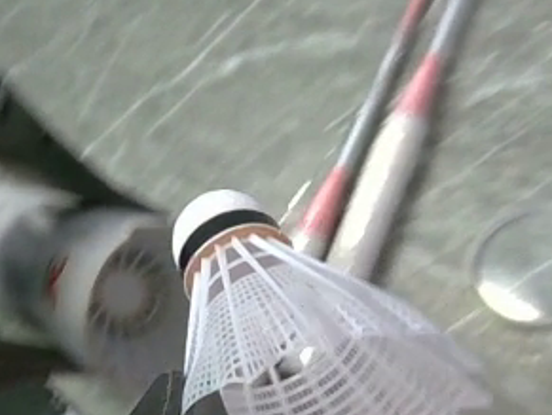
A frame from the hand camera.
the point at 490,180 depth value = 17.2 in
nearer of the point at 76,306 and the point at 308,215 = the point at 76,306
Euclidean the point at 361,150–the point at 268,42 = 4.8 in
sensor-to-point at 361,150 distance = 18.6 in
